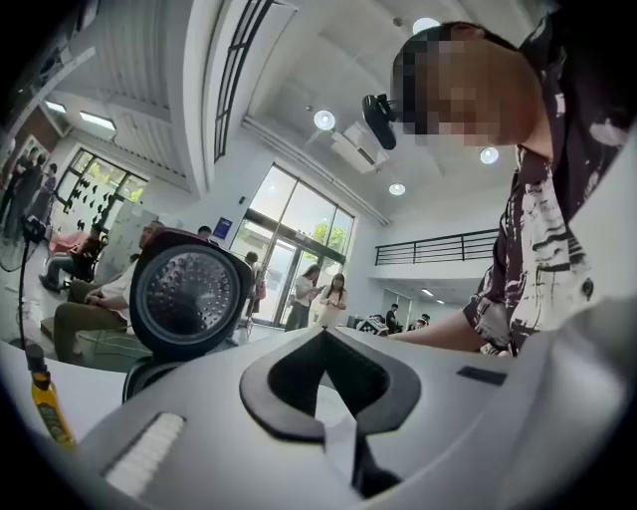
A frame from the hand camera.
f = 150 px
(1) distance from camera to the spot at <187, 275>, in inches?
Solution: 9.9 in
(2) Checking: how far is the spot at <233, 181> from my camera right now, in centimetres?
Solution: 320.0 cm
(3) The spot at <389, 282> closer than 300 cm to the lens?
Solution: No
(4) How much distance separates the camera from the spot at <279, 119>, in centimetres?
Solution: 361.9 cm
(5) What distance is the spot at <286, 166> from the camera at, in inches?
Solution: 162.3 in
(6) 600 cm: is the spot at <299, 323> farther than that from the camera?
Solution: No
